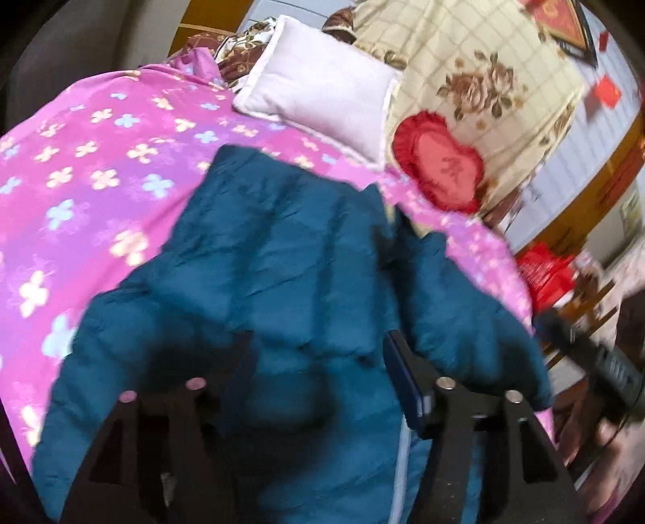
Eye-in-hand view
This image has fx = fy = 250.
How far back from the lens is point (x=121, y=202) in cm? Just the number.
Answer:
18.5
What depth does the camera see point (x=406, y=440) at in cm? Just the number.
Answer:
17.5
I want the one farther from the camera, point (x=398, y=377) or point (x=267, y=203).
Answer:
point (x=267, y=203)
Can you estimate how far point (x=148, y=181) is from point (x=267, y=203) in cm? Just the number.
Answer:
15.1
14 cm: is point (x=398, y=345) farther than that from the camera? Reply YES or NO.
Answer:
NO.
